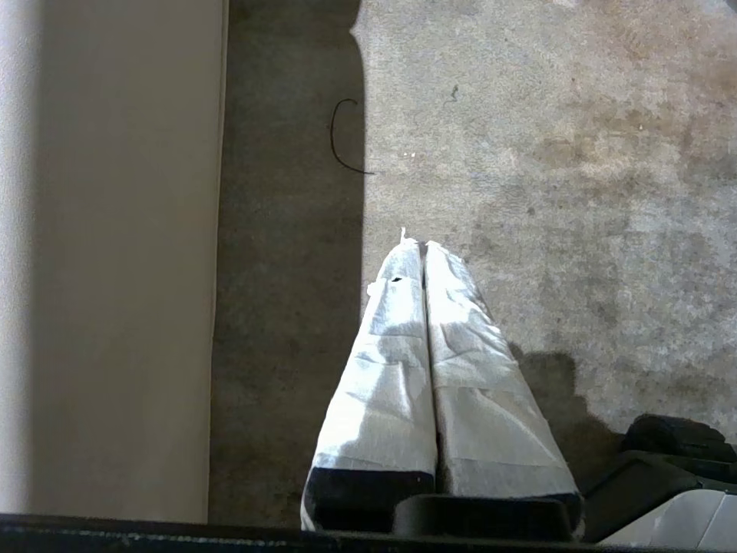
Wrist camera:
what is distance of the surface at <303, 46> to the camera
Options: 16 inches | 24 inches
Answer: 24 inches
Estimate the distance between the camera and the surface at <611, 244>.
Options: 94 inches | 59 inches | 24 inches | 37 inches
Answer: 24 inches
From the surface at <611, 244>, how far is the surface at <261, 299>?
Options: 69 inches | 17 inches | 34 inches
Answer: 17 inches
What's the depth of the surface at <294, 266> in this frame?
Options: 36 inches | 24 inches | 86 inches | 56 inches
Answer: 24 inches
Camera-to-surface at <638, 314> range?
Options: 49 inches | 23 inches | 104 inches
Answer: 23 inches
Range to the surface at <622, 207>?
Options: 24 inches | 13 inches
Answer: 24 inches
